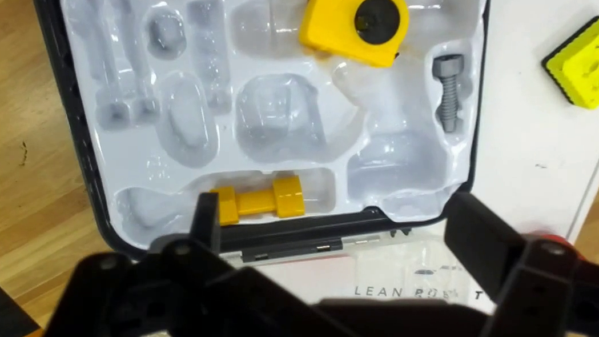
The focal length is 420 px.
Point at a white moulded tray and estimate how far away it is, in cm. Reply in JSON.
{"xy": [336, 115], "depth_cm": 30.6}
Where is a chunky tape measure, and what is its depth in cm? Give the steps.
Location: (331, 23)
Opposite edges: (307, 2), (406, 32)
Size in pixels = sqrt((406 - 307)**2 + (32 - 2)**2) = 103 px
Real size ~ 6.8 cm
Depth = focal length * real size / size in pixels = 420 * 6.8 / 103 = 27.7 cm
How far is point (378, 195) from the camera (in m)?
0.32
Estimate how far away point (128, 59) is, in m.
0.28
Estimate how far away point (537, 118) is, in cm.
34.9
